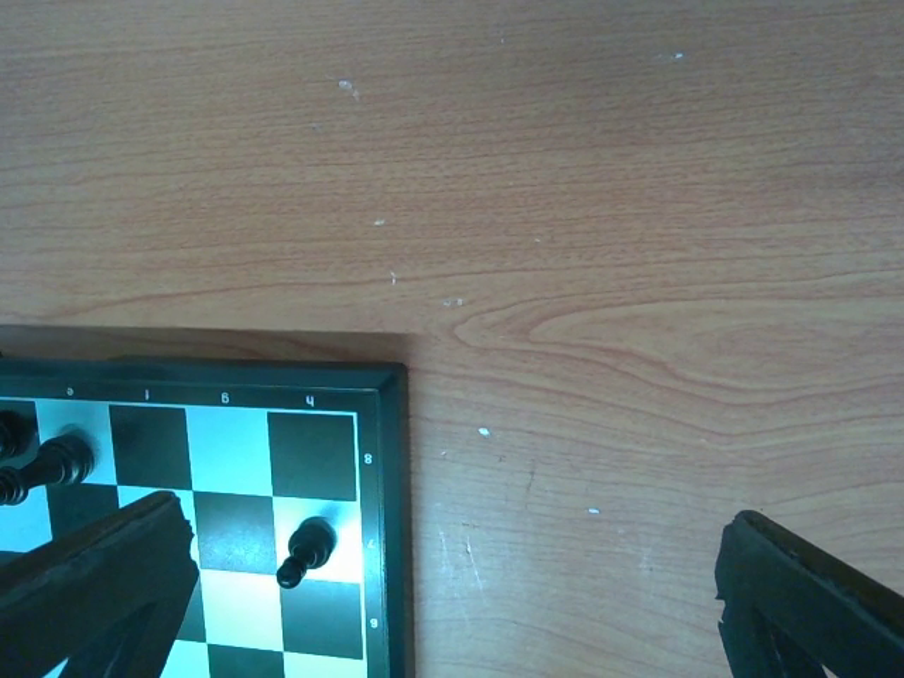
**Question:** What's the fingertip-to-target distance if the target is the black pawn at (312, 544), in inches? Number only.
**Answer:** 4.6

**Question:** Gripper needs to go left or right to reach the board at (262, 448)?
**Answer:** left

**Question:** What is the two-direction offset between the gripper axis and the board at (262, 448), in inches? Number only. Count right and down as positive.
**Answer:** (-2.8, 1.9)

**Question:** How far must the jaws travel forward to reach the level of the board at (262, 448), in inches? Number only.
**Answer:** 3.4

